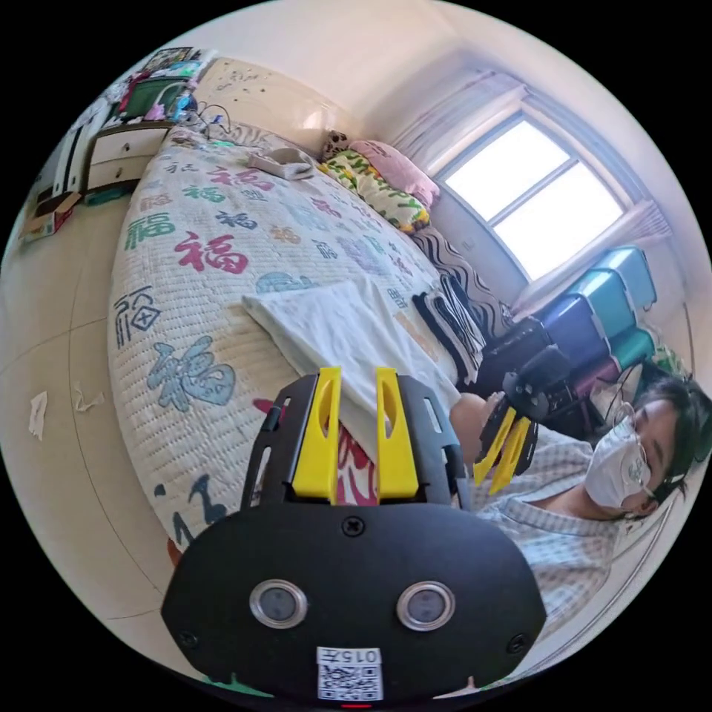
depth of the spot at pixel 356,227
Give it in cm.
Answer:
72.3 cm.
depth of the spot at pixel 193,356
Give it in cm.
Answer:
17.9 cm.
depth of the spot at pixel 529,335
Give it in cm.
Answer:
101.2 cm.
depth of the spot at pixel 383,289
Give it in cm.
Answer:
57.8 cm.
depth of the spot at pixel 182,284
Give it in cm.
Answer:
20.3 cm.
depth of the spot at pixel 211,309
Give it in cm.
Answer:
21.9 cm.
